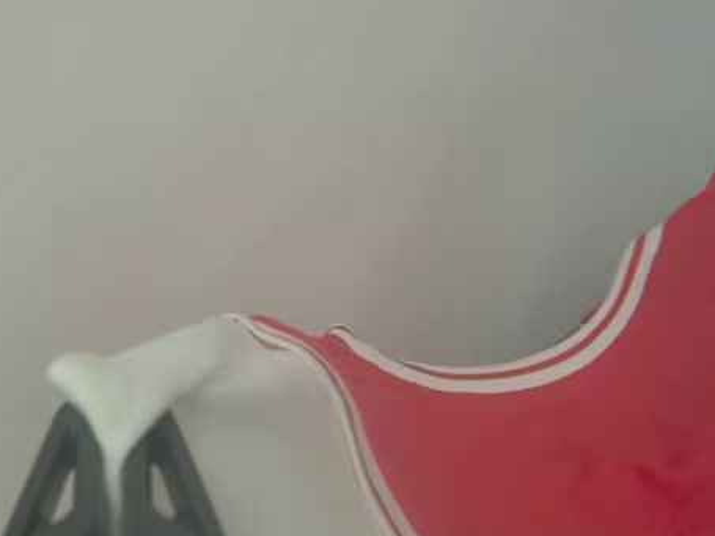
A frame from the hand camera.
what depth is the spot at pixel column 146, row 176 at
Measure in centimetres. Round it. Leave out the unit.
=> 35
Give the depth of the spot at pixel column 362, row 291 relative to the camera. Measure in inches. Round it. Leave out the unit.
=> 18
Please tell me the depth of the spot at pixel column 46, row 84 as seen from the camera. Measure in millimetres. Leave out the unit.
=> 313
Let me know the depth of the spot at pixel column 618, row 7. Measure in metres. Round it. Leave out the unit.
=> 0.49
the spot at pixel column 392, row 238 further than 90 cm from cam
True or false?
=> false
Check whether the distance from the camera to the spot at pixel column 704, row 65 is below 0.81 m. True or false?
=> true
